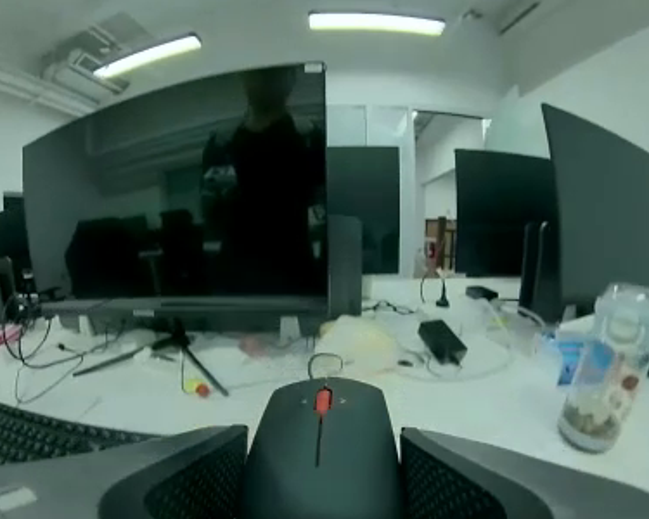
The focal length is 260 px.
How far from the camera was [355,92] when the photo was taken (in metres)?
2.66

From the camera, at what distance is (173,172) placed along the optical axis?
0.35 metres

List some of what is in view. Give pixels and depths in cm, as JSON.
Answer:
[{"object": "black computer mouse", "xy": [321, 514], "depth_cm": 5.1}]

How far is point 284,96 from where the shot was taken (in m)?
0.33

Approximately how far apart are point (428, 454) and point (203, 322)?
0.55 meters

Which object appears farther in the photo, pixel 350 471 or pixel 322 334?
pixel 322 334

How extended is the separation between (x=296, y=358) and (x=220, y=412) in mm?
169

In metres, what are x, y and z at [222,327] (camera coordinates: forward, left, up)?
(0.519, 0.218, -0.140)

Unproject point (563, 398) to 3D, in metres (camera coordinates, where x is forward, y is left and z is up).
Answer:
(0.260, -0.349, -0.187)

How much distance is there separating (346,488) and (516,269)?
84.1 cm

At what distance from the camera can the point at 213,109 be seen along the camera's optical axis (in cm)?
33.6

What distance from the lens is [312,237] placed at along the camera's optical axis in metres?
0.36

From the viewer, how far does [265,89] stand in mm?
331

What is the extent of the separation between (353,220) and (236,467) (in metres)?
0.49

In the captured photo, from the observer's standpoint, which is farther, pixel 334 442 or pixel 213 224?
pixel 213 224

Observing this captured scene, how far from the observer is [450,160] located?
2.81 metres

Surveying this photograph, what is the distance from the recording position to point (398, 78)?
262.0 cm

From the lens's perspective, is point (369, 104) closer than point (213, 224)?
No
